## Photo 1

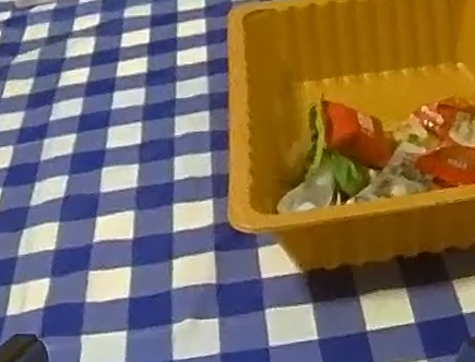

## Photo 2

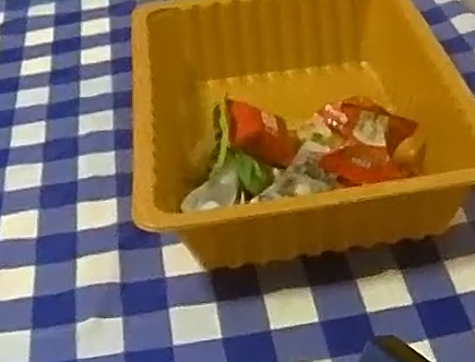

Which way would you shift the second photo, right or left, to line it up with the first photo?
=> right
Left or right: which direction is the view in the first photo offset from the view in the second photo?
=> left
